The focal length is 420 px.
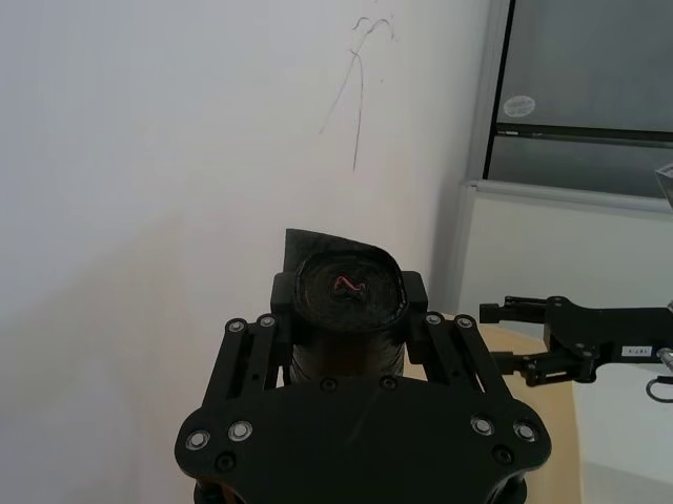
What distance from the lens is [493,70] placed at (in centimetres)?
123.5

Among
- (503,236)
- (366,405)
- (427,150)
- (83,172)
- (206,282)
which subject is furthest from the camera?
(503,236)

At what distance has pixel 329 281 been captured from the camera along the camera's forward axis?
16.9 centimetres

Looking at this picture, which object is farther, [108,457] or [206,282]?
[206,282]

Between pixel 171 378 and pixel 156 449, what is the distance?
4.4 centimetres

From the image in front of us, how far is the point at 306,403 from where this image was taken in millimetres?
116

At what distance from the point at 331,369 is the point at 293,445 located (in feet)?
0.192

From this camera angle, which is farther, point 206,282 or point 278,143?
point 278,143

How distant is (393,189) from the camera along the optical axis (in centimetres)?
62.5

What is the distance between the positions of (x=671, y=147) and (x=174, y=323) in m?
1.428

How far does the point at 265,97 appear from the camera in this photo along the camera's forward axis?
302mm

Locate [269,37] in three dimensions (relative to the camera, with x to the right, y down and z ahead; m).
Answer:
(-0.047, -0.154, 0.293)

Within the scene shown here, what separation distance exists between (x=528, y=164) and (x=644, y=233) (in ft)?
1.709

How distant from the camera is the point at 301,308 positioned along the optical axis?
159mm

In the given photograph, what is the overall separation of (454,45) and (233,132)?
0.748 m

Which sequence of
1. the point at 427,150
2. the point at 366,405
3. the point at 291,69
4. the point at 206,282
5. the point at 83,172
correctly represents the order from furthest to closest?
the point at 427,150 → the point at 291,69 → the point at 206,282 → the point at 83,172 → the point at 366,405

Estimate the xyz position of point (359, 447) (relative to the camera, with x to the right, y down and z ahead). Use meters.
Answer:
(0.006, 0.049, 0.102)

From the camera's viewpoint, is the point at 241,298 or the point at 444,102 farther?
the point at 444,102

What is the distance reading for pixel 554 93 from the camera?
49.21 inches

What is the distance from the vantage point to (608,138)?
1214 millimetres

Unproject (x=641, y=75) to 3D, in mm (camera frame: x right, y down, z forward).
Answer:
(861, -501, 1152)

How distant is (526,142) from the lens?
1.316 metres

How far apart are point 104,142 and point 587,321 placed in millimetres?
359
